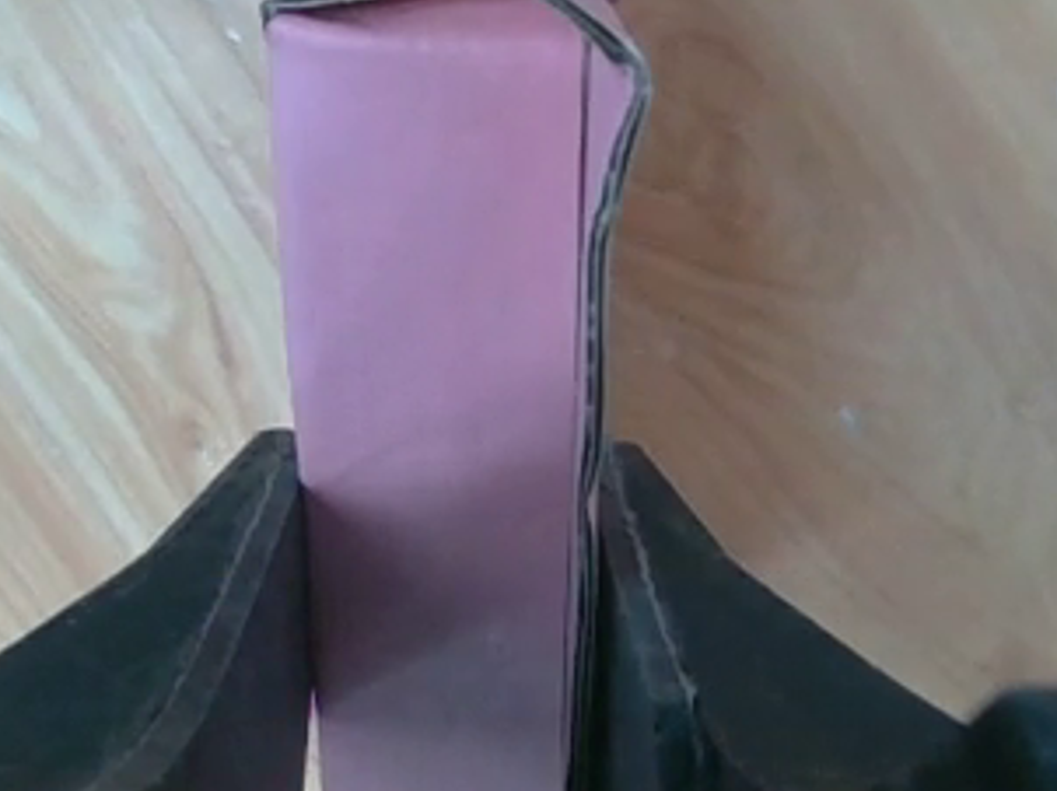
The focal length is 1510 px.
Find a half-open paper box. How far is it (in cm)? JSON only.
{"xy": [460, 85], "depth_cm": 10.5}
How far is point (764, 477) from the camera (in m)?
0.22
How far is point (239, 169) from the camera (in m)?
0.23
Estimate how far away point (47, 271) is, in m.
0.24
